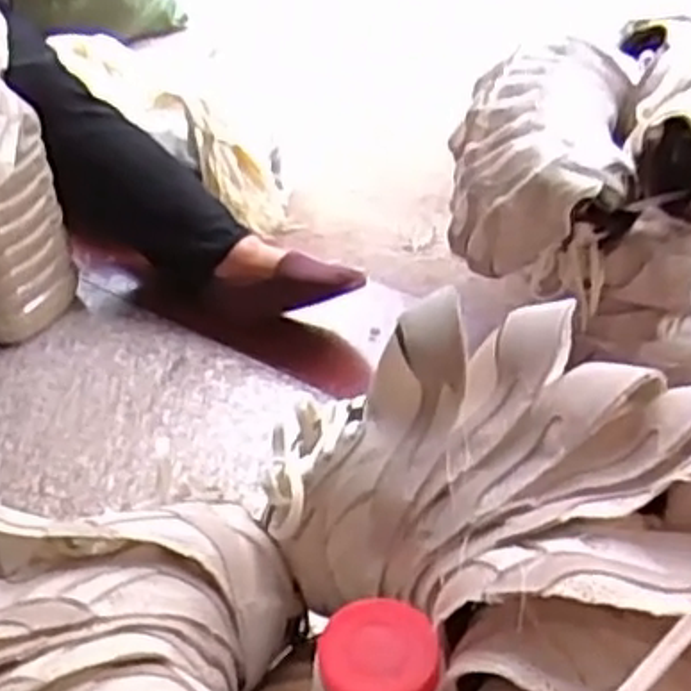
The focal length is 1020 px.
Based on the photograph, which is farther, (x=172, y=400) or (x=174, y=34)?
(x=174, y=34)

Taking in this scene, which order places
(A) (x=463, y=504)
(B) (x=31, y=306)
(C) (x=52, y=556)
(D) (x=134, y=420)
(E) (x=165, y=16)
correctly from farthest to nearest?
1. (E) (x=165, y=16)
2. (B) (x=31, y=306)
3. (D) (x=134, y=420)
4. (C) (x=52, y=556)
5. (A) (x=463, y=504)

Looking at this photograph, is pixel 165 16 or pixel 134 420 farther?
pixel 165 16

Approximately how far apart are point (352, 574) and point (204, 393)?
2.379ft

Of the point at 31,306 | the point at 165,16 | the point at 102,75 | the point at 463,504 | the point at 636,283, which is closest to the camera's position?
the point at 463,504

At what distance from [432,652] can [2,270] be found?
0.983m

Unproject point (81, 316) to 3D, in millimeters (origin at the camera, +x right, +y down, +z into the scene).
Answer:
(-370, -40, 1412)

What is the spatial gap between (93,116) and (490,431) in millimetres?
974

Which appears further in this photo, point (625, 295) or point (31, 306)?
point (31, 306)

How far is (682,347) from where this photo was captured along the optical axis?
112.2 centimetres

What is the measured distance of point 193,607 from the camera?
21.32 inches

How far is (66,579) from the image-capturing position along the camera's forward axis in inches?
21.42

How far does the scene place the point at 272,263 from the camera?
1326mm

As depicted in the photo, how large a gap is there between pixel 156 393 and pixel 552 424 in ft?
2.724

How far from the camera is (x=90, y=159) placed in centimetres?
134.3

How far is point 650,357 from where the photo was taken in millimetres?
1120

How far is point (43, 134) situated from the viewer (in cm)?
132.4

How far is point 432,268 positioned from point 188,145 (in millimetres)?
402

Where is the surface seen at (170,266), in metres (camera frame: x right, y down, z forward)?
(-0.250, -0.112, 1.446)

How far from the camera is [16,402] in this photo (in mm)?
1273

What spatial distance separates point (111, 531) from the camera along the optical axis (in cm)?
56.8

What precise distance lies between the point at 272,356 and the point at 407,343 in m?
0.822

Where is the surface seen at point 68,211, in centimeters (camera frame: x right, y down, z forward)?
(-39.6, -19.1, 144.0)
